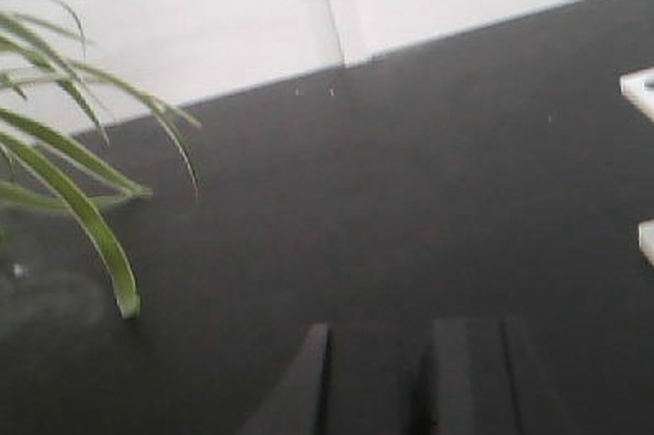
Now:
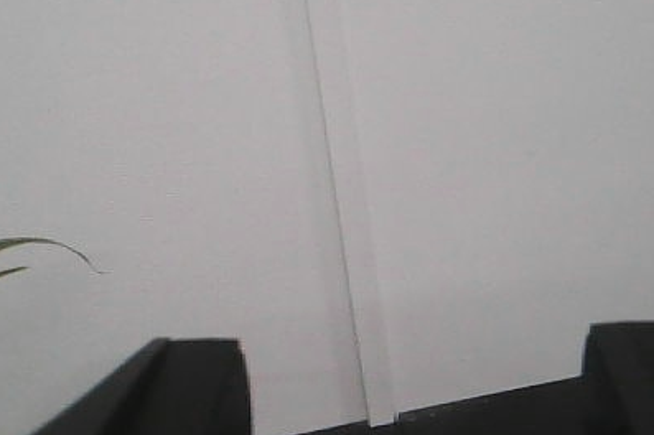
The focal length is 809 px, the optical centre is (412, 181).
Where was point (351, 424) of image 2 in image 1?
[328, 66]
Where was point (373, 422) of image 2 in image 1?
[348, 63]
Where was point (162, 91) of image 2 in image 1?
out of view
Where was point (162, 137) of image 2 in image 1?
out of view
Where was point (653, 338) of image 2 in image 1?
on the gripper
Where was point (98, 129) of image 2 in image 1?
out of view
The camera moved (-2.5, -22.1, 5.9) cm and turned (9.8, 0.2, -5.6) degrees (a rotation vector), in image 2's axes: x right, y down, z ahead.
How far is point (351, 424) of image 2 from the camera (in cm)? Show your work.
Match in image 1: (328, 66)
Lens distortion: small
Corrected for the turn = (328, 66) rotated by (-9.8, -0.2, 5.6) degrees = (331, 197)
Shift in y = 197 - 424 = -227 px
Pixels from centre = 197 - 181 = 16 px
Depth = (focal length * move down - pixels from centre * move ahead) / shift = (809 * (-22.1) - 16 * 5.9) / (-227) = (-17878.9 - 94.4) / (-227) = -17973.3 / (-227) = 79.2 cm
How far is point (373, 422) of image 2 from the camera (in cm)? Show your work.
Match in image 1: (348, 63)
Lens distortion: small
Corrected for the turn = (348, 63) rotated by (-9.8, -0.2, 5.6) degrees = (351, 196)
Shift in y = 196 - 422 = -226 px
Pixels from centre = 196 - 181 = 15 px
Depth = (focal length * move down - pixels from centre * move ahead) / shift = (809 * (-22.1) - 15 * 5.9) / (-226) = (-17878.9 - 88.5) / (-226) = -17967.4 / (-226) = 79.5 cm
